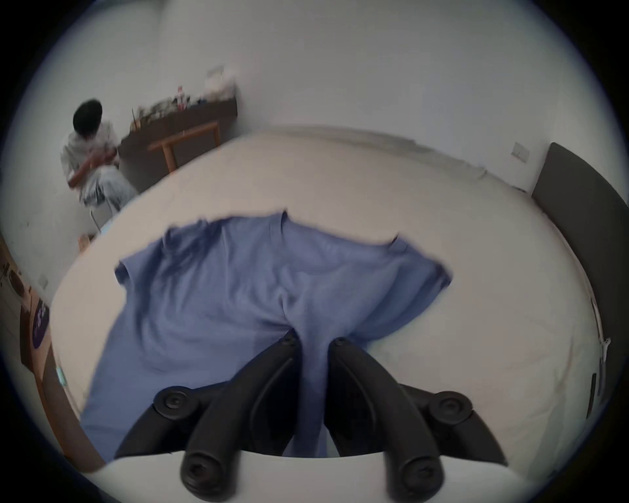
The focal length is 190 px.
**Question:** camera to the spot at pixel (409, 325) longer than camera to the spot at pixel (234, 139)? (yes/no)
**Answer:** no

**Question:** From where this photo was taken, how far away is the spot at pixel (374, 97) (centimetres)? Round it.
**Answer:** 78

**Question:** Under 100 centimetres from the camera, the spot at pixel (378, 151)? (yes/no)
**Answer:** yes

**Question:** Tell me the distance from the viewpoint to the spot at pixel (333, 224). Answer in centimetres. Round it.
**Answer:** 30

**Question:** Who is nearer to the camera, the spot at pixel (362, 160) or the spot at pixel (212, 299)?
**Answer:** spot at pixel (212, 299)

